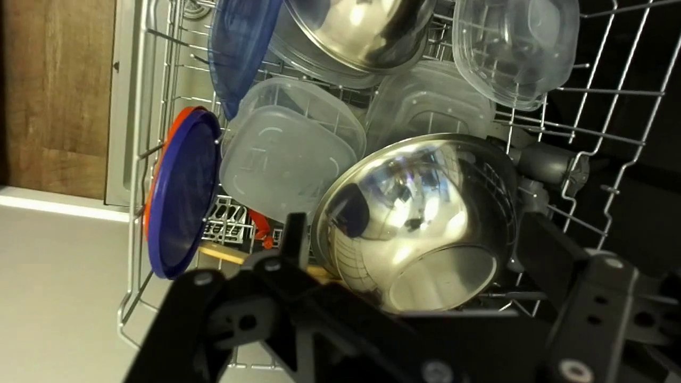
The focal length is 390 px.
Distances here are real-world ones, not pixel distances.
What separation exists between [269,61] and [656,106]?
43.9 cm

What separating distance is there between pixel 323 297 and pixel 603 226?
1.650ft

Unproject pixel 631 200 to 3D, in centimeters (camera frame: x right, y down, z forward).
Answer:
(33.8, 0.9, 45.7)

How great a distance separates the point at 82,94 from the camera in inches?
37.52

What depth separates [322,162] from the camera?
460mm

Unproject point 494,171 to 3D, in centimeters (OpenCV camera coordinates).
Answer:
(17.5, -2.4, 45.0)

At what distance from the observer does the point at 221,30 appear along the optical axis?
367mm

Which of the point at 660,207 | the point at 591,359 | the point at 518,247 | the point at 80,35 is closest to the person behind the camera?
the point at 591,359

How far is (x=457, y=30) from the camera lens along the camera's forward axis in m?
0.448

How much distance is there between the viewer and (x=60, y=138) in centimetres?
97.6

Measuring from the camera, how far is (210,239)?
510 millimetres

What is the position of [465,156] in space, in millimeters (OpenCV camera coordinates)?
(138, -41, 439)

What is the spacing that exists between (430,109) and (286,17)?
184 millimetres

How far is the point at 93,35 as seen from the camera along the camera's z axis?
913mm

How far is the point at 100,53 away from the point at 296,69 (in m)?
0.716

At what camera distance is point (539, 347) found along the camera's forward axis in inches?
3.34

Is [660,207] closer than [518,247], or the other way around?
[518,247]

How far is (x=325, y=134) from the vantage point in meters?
0.437

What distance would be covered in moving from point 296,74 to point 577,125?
1.240 ft

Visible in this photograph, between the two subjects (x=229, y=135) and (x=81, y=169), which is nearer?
(x=229, y=135)

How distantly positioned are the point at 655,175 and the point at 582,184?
0.072 m

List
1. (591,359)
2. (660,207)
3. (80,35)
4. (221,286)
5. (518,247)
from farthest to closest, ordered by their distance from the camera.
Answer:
(80,35), (660,207), (518,247), (221,286), (591,359)

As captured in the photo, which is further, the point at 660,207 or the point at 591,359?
the point at 660,207
